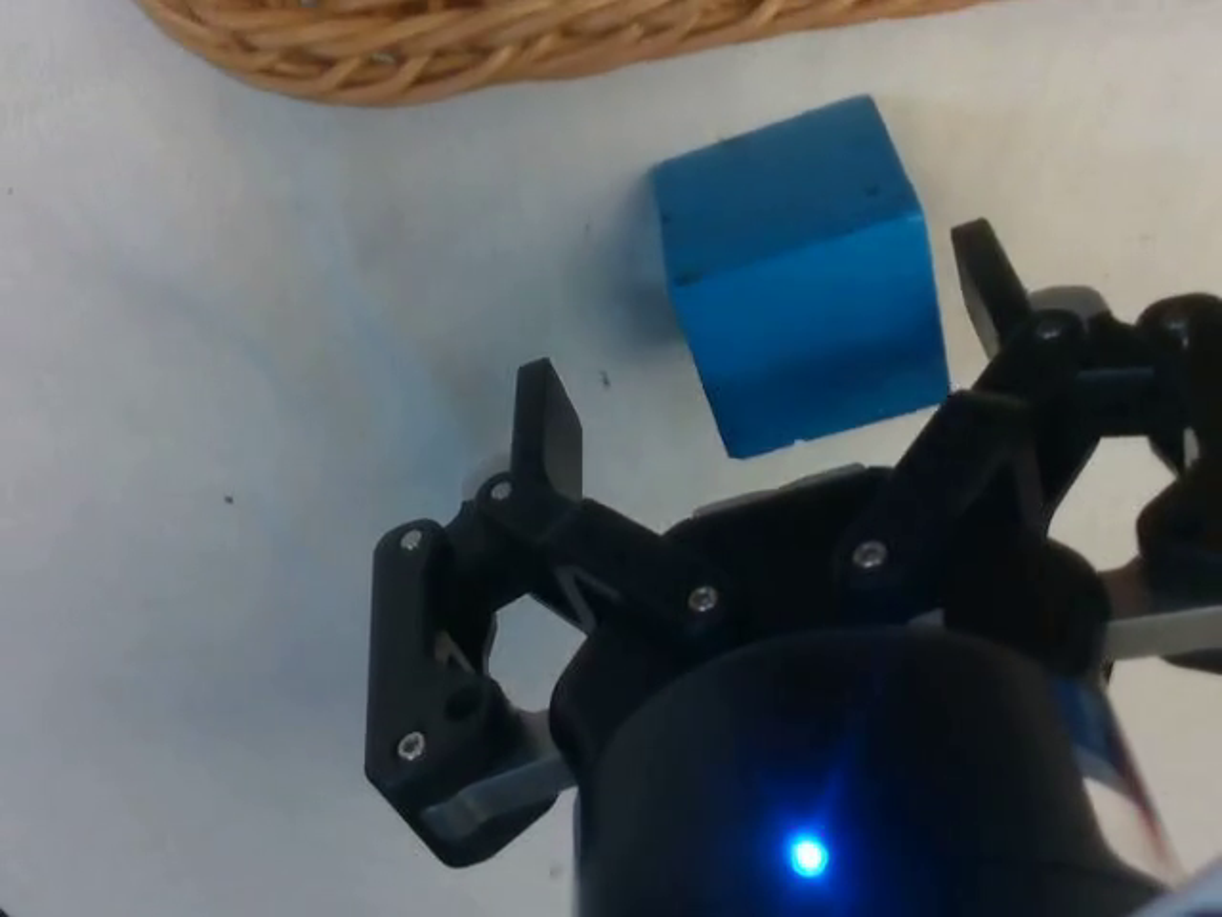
Query: Does a 2.5cm opening suffice to grasp the blue block across its width? (Y/N)
Result: N.
Query: How far does the camera sit from the blue block?
Result: About 22.2cm.
